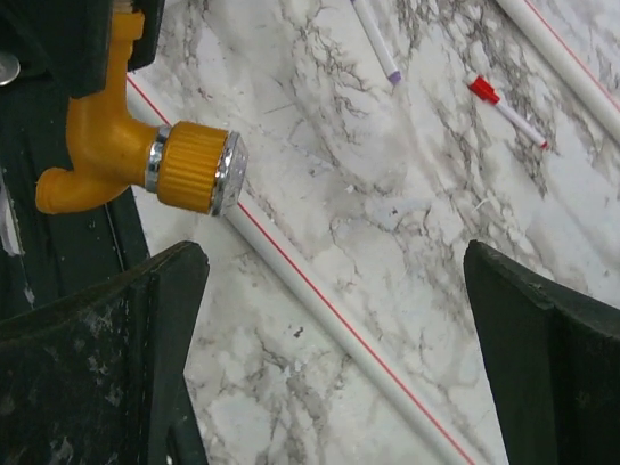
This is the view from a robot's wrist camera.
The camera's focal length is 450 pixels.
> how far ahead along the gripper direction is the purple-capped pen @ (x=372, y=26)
331 mm
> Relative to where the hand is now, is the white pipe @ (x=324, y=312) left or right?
left
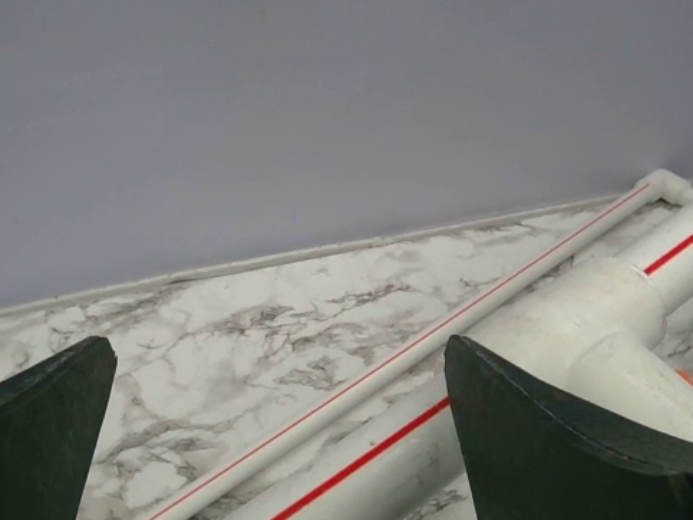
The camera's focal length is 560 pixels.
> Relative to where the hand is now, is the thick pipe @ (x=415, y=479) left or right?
right
